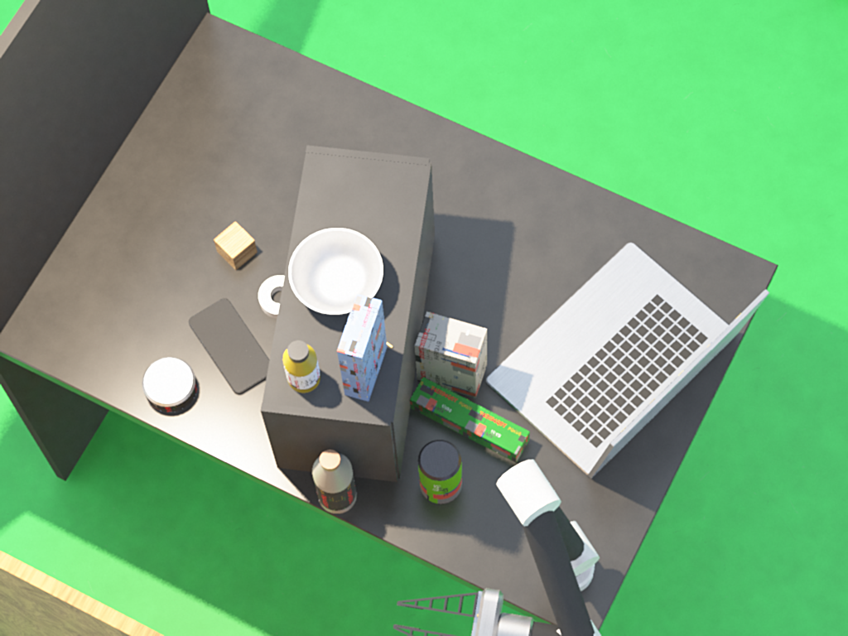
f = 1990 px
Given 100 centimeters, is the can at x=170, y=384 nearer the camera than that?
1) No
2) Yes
1
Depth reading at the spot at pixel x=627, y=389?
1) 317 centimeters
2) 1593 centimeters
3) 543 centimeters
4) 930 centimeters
1
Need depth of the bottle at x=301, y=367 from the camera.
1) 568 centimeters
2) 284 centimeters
2
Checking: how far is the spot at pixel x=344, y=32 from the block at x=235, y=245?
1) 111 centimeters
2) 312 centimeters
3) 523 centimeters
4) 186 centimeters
1
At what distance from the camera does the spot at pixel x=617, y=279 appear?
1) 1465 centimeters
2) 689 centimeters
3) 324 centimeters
3
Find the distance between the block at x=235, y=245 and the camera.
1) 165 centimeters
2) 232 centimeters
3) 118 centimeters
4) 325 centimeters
4
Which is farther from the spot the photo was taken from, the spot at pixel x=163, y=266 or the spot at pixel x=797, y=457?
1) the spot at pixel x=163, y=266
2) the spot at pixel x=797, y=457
2
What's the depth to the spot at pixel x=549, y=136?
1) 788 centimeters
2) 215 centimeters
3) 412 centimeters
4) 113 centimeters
3
